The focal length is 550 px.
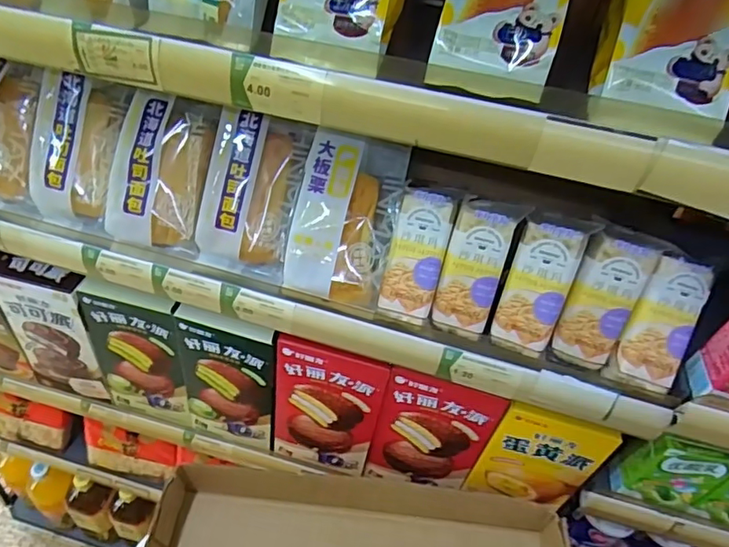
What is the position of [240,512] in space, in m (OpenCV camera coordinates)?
(-0.141, 0.271, 0.614)

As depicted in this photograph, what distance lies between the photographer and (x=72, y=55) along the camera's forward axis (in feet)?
1.324

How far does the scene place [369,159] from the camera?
50.8 centimetres

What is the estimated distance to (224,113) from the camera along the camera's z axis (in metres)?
0.481

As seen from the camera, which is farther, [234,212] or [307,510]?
[307,510]

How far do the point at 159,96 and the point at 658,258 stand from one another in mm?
451

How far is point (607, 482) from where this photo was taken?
0.577 m

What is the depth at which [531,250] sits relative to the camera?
451 millimetres

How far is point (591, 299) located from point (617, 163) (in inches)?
5.06

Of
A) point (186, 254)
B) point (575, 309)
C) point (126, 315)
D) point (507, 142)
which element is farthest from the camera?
point (126, 315)

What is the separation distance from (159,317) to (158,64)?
27.6 centimetres

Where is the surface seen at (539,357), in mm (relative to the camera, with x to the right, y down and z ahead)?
(147, 71, 472)

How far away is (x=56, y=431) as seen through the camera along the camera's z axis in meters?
0.889

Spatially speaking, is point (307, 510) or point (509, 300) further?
point (307, 510)

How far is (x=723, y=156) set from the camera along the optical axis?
1.165 feet

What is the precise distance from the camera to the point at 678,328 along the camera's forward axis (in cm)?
44.7

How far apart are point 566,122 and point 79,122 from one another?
42.4 centimetres

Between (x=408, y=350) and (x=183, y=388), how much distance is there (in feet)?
1.041

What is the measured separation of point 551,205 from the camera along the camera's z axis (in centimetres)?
60.2

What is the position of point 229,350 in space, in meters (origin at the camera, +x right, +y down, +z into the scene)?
(-0.143, 0.082, 0.569)

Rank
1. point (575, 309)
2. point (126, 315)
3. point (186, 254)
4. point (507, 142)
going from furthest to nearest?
point (126, 315) > point (186, 254) > point (575, 309) > point (507, 142)

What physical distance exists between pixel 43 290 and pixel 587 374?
0.551 m
